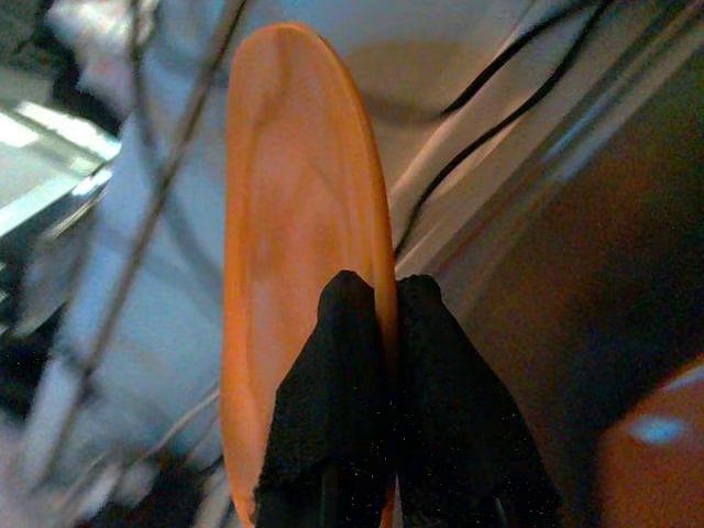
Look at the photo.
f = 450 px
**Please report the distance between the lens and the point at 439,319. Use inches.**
I'd estimate 3.0 in.

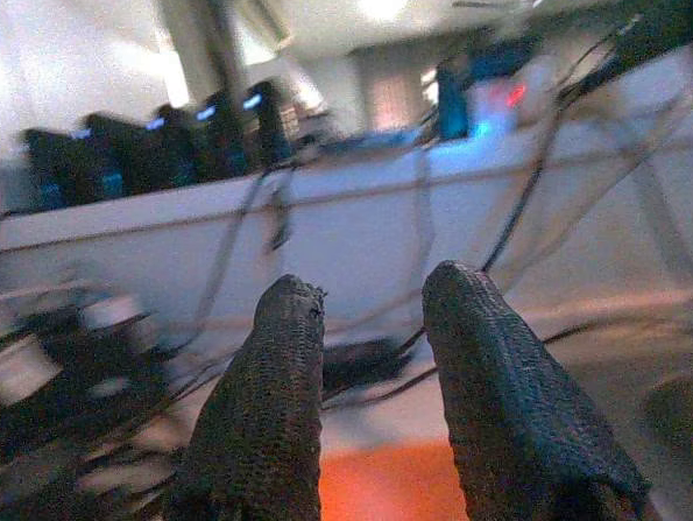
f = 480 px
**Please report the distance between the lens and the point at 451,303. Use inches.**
I'd estimate 3.3 in.

